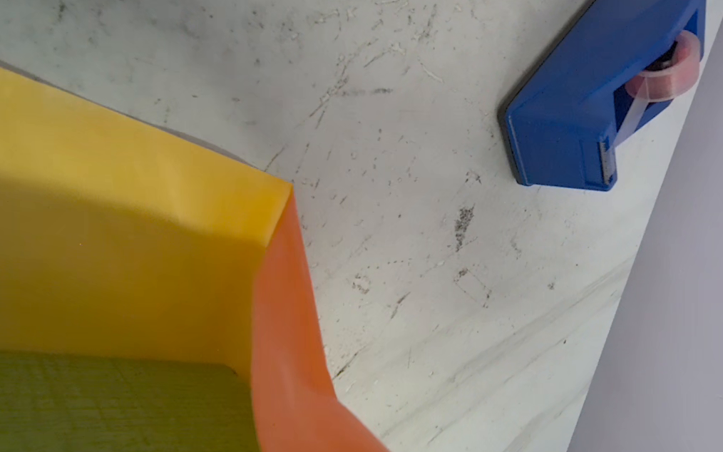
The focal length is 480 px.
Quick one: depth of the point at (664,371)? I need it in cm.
53.9
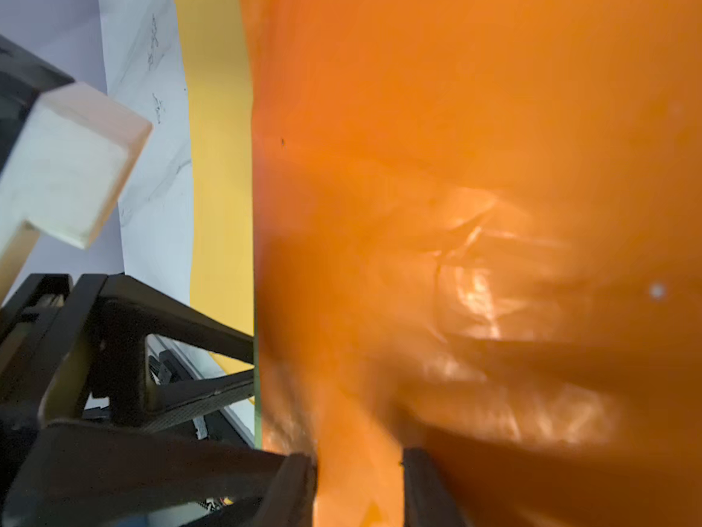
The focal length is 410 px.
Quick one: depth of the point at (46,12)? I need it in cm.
48.3
